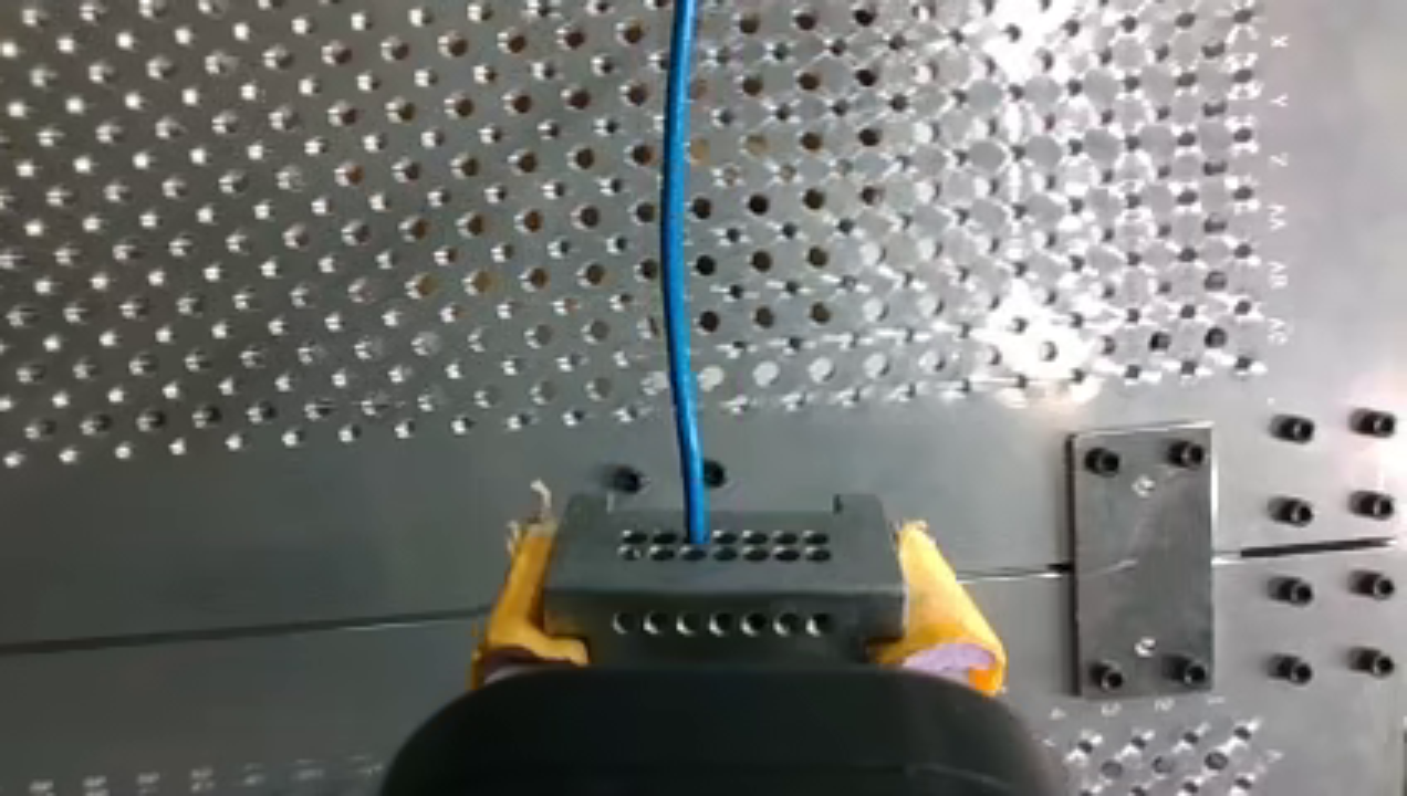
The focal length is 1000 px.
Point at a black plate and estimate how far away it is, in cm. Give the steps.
Location: (1143, 555)
Endpoints: (1141, 429), (1141, 694)
Size in the image = 694 − 429 = 265 px
True size ≈ 9.8 cm
Distance = focal length × true size ÷ size in the image = 1000 × 9.8 ÷ 265 = 37.0 cm
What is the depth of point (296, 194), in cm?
34.7
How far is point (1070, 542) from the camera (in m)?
0.365
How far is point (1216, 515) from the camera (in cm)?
36.4
